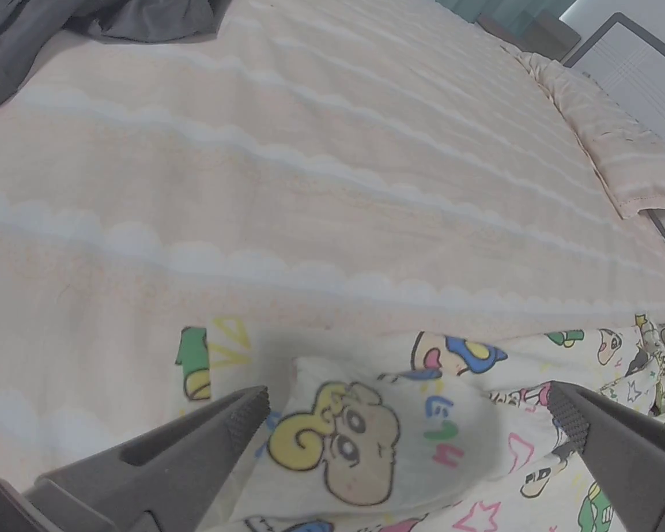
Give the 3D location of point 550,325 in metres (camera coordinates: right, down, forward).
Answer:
(0.164, 0.050, 0.189)

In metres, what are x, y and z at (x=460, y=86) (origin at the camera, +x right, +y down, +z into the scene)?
(0.171, -0.257, 0.352)

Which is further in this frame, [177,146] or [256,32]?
[256,32]

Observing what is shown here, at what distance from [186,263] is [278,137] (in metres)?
0.10

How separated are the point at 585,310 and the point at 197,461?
1.005 feet

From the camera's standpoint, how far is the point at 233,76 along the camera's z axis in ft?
0.62

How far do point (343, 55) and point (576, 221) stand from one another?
34.8cm

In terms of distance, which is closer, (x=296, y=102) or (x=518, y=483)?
(x=518, y=483)

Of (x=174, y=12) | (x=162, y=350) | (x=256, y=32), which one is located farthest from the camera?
(x=256, y=32)

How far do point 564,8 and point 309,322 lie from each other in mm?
1856

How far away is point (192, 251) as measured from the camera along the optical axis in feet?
0.43

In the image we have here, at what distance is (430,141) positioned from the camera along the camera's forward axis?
242 mm

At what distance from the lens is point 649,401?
0.17m

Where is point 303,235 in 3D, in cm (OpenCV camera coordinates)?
(-1.5, -1.5, 15.4)

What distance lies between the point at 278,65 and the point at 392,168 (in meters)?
0.13

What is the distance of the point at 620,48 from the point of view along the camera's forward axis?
2.014ft

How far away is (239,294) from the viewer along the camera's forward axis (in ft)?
0.42

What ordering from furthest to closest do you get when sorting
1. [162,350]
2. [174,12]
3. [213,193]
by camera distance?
[174,12]
[213,193]
[162,350]

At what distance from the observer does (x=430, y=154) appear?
0.23 metres

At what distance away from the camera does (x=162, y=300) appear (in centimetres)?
11.7

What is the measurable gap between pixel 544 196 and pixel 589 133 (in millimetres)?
473

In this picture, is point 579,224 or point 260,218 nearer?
point 260,218

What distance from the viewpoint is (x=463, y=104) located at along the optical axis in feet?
1.05
